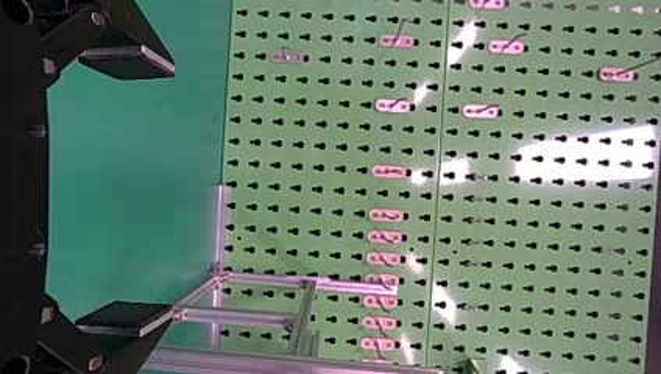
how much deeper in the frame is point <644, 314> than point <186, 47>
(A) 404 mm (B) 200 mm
B
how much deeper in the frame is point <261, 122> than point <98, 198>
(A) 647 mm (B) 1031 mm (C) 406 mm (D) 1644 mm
C
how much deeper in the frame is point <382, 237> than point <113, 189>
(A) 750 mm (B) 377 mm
B
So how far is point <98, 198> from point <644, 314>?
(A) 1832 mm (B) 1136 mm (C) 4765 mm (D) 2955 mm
B
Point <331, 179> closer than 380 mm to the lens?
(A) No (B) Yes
A
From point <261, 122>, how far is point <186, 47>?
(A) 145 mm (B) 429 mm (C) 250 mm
C
